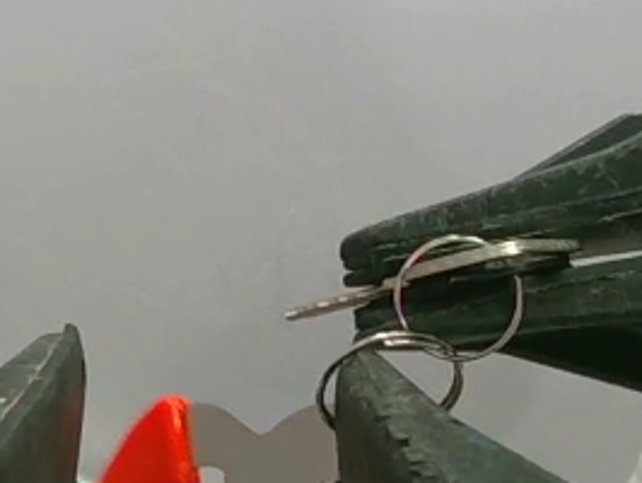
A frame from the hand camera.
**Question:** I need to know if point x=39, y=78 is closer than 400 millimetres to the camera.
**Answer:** No

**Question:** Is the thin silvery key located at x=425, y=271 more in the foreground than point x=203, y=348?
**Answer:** Yes

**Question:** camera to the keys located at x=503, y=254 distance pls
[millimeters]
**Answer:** Close to 137 millimetres.

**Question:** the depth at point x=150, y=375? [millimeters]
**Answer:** About 774 millimetres from the camera.

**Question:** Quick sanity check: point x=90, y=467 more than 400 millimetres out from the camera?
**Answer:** Yes

